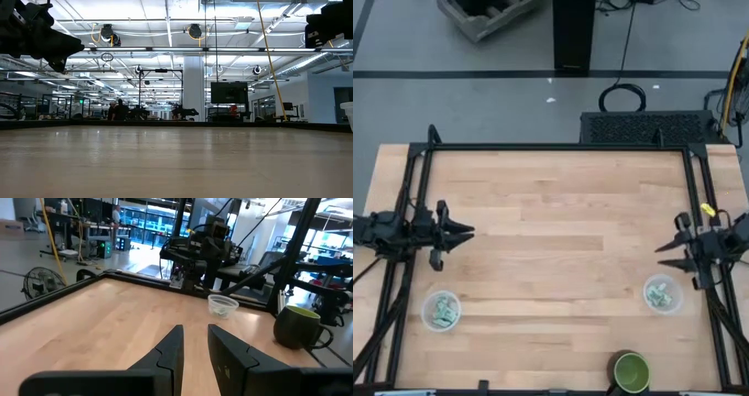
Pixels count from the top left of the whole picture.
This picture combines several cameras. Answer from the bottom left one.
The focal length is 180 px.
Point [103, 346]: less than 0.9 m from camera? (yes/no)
yes
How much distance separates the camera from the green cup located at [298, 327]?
The camera is 46.1 cm from the green cup located at [298, 327].
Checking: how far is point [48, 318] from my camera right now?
Approximately 41.6 cm.
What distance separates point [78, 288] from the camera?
Around 60.6 cm.
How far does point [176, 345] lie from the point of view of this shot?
Point [176, 345] sits about 7.7 cm away.
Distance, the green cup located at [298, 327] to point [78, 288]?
Around 67.8 cm, point to point.
